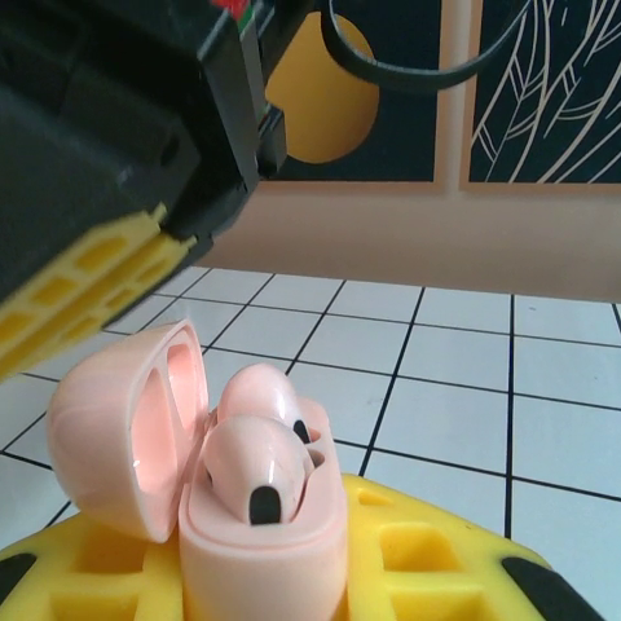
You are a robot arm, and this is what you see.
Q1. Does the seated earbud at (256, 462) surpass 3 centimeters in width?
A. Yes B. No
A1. B

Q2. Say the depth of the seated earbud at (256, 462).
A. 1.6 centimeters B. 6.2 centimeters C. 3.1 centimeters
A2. B

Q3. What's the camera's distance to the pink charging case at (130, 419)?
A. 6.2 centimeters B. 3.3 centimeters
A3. A

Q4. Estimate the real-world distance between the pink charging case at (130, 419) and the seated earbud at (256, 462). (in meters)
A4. 0.016 meters

